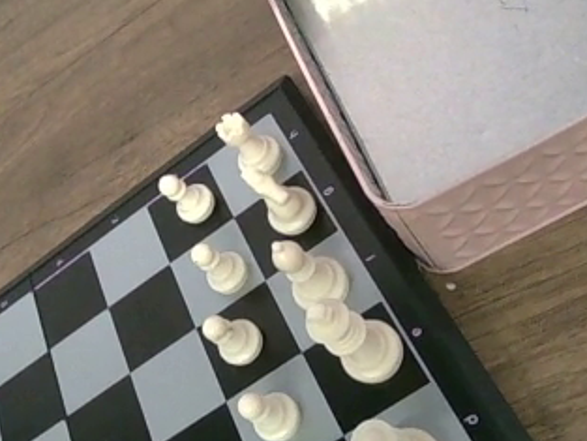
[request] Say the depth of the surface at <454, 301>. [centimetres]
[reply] Around 24.7 cm
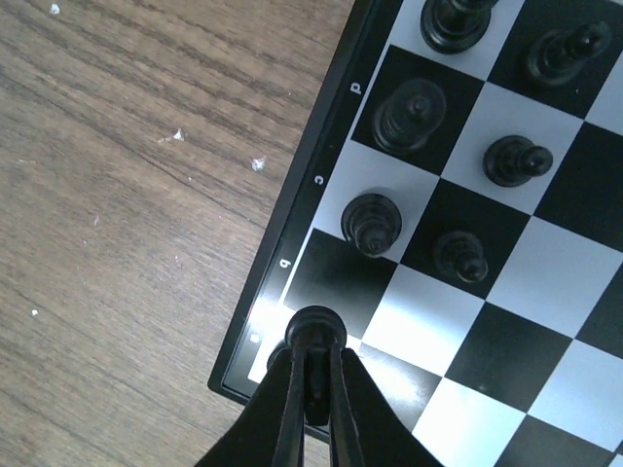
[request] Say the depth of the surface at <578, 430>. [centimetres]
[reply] Around 13.1 cm
